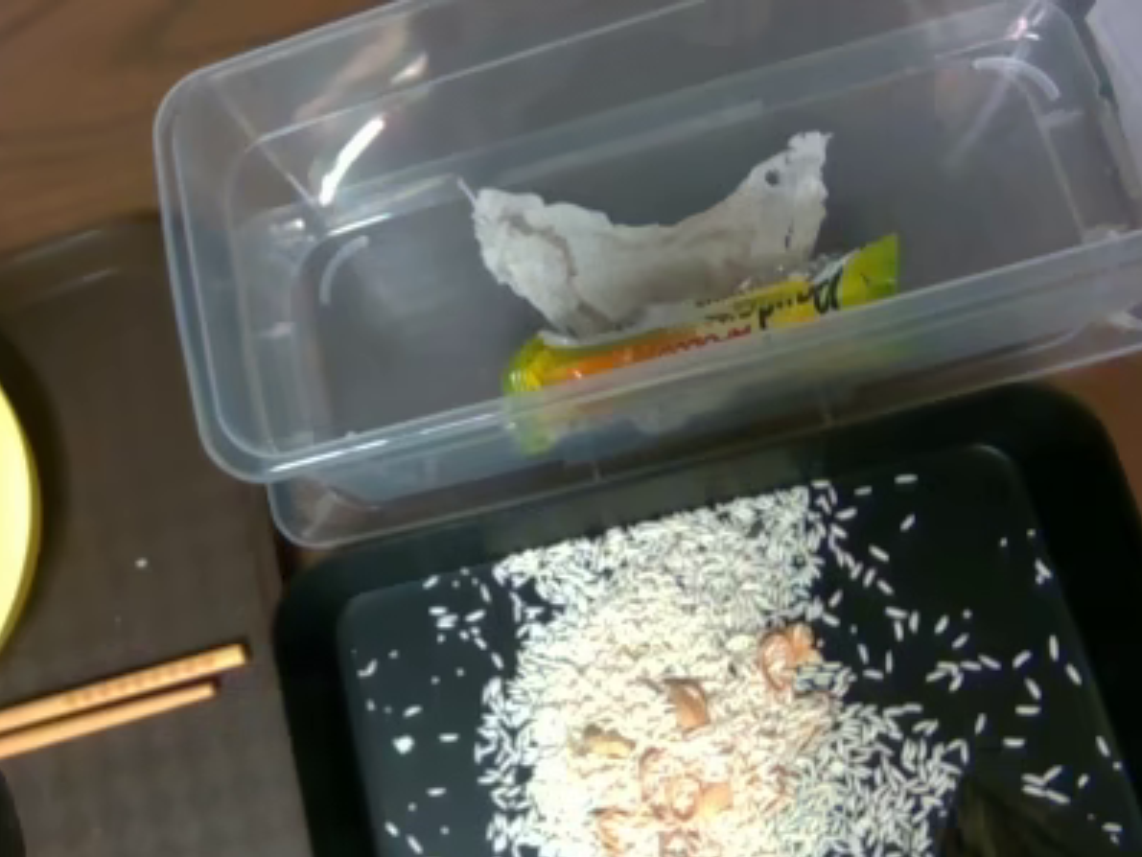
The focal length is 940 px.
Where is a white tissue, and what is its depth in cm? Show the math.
Pixel: (585, 268)
Edges: (491, 271), (822, 212)
Apparent size = √((822 − 491)² + (271 − 212)²) = 336 px
Physical size ≈ 11.7 cm
Distance from the camera = focal length × physical size ÷ apparent size = 940 × 11.7 ÷ 336 = 32.7 cm
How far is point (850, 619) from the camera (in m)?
0.322
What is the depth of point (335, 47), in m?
0.291
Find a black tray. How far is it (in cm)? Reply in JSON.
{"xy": [1028, 504], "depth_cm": 32.0}
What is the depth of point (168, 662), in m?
0.356
